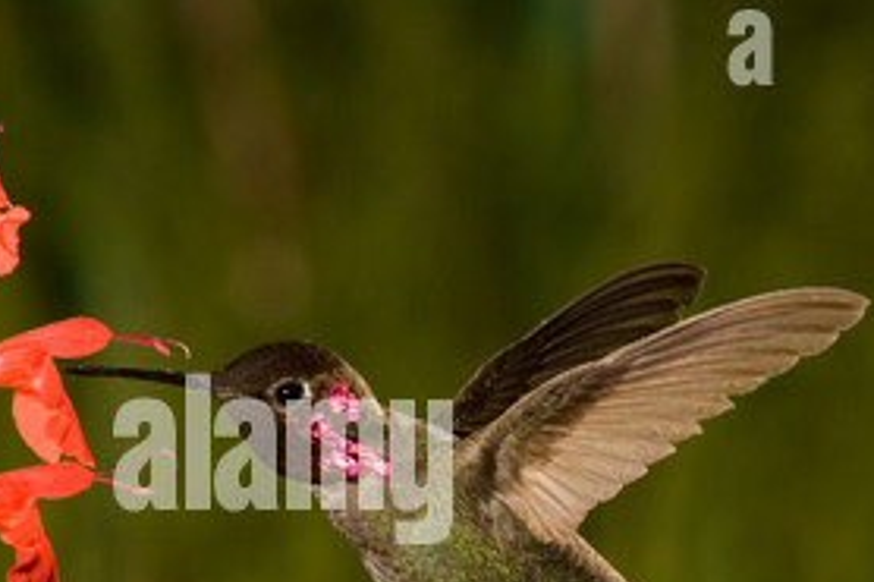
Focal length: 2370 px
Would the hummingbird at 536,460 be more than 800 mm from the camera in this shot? No
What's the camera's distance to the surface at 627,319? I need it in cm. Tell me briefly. The camera sees the surface at 627,319 at a depth of 33.1 cm.
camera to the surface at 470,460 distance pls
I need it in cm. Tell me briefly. Seen from the camera, the surface at 470,460 lies at a depth of 32.4 cm.
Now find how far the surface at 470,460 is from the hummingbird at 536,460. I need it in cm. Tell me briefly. The distance separating the hummingbird at 536,460 and the surface at 470,460 is roughly 0.9 cm.
